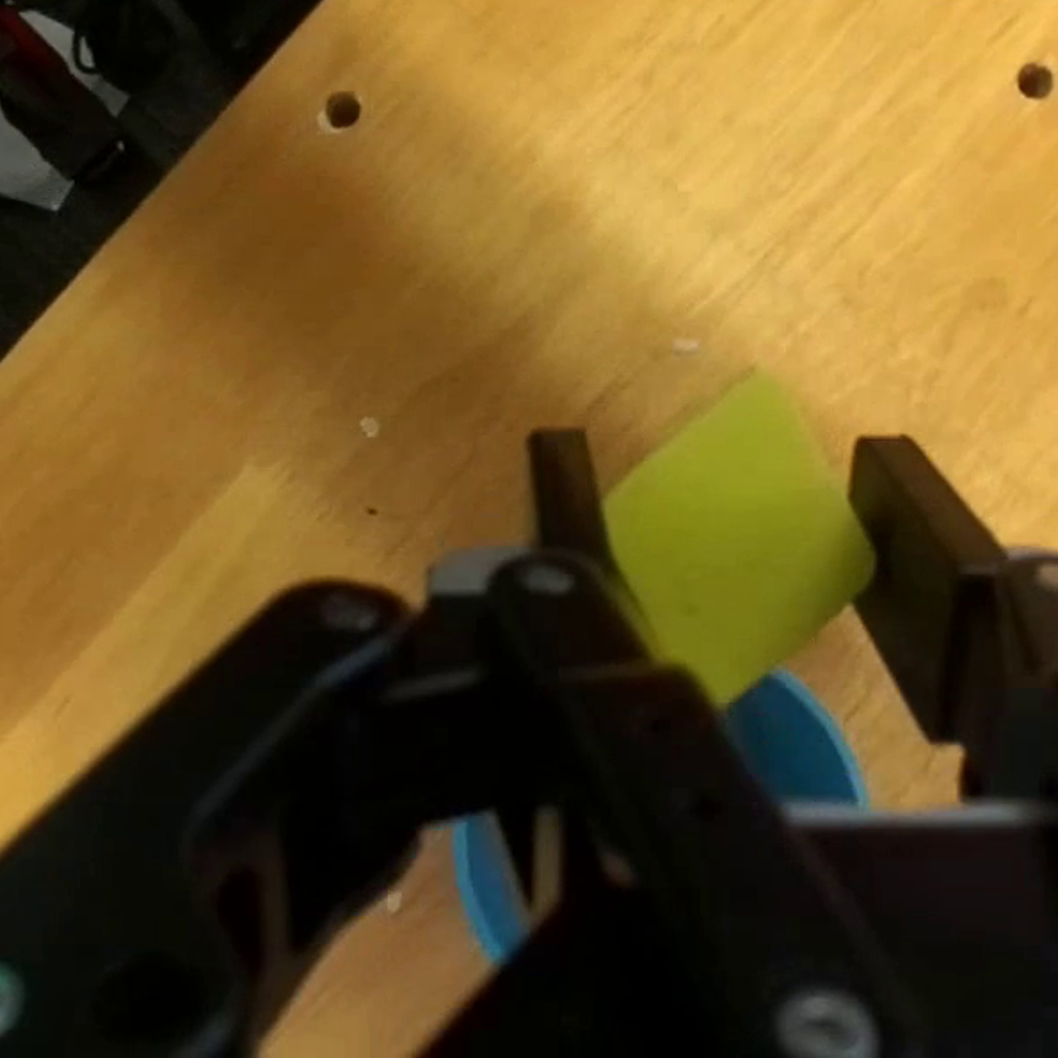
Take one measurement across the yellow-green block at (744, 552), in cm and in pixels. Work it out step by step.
True size ≈ 3.0 cm
Edges: (660, 448), (810, 635)
Size in the image = √((810 − 660)² + (635 − 448)²) = 240 px
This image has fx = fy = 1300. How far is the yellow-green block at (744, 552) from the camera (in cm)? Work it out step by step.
Distance = focal length × true size / size in the image = 1300 × 3.0 / 240 = 16.2 cm
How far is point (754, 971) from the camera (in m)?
0.07
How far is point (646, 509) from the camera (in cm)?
16.7
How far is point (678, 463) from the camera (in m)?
0.17
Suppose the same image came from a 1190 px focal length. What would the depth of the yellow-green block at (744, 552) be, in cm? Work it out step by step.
Distance = focal length × true size / size in the image = 1190 × 3.0 / 240 = 14.9 cm
